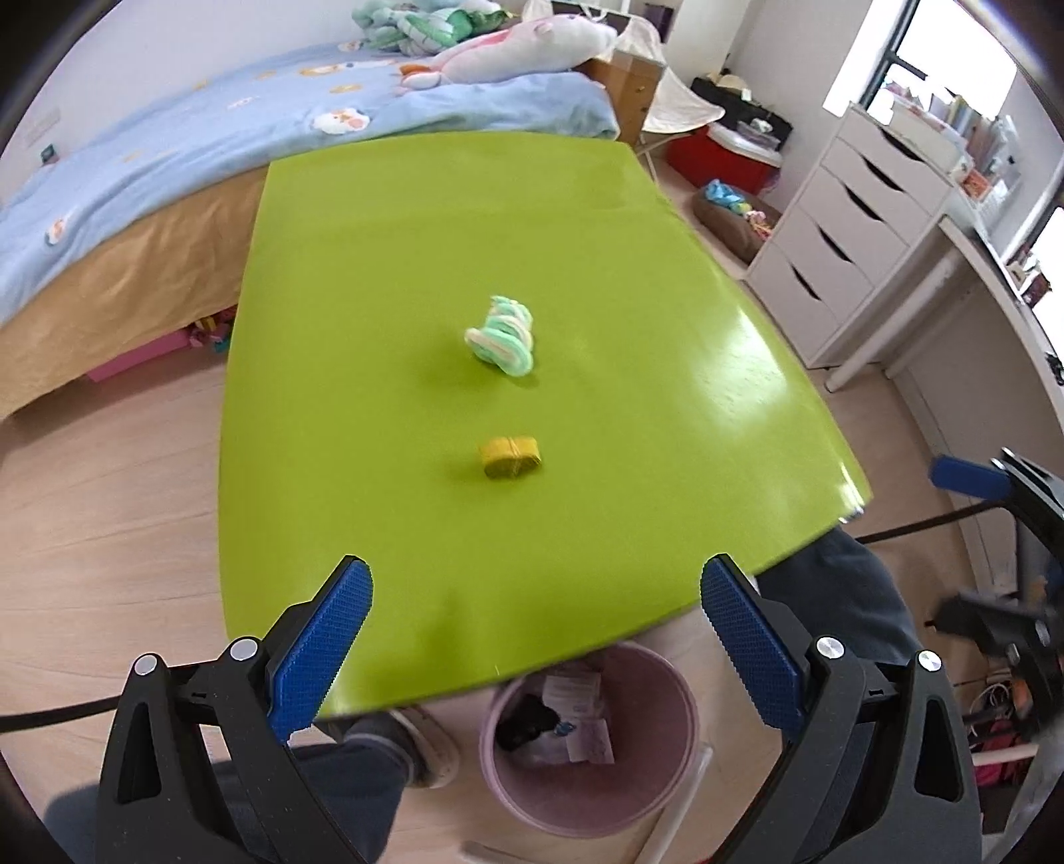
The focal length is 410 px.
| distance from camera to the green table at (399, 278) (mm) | 265 |
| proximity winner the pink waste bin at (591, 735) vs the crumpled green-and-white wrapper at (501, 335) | crumpled green-and-white wrapper |
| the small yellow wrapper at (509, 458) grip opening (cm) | 3 |
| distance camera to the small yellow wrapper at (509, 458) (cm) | 20 |
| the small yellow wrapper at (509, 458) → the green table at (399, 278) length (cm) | 17 |
